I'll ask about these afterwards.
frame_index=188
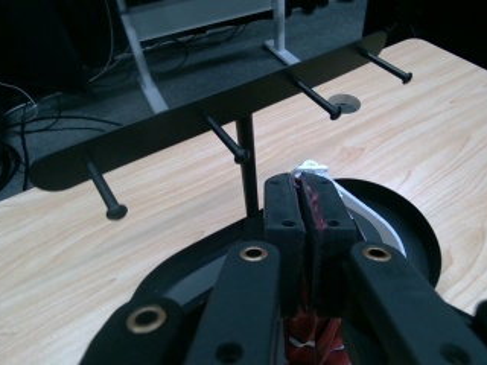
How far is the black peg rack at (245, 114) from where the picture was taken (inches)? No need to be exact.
8
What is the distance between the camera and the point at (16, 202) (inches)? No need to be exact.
16
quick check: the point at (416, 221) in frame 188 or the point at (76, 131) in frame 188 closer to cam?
point at (416, 221) in frame 188
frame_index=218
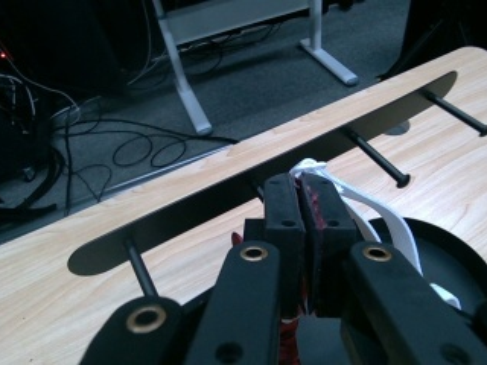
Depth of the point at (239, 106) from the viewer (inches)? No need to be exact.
63
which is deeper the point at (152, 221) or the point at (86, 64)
point at (86, 64)
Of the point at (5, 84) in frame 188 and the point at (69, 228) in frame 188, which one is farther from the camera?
point at (5, 84) in frame 188
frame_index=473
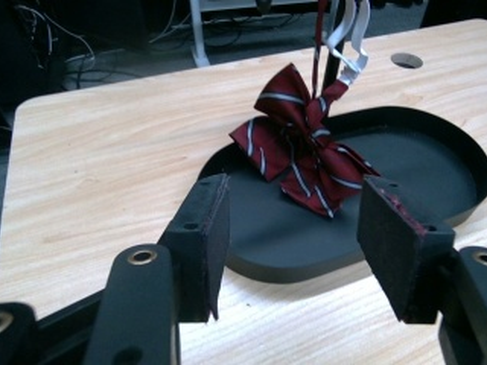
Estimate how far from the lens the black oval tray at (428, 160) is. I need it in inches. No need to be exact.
14
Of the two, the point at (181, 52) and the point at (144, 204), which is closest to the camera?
point at (144, 204)
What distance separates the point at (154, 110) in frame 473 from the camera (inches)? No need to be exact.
17
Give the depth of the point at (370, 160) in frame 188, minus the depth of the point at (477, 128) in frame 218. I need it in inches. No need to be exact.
9
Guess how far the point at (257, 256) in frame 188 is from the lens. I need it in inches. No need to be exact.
3
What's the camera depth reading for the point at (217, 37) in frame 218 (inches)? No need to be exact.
79
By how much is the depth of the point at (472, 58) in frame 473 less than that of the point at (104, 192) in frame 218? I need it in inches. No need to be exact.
33
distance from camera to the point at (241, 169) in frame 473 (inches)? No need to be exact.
14
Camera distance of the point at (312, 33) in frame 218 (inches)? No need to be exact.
68
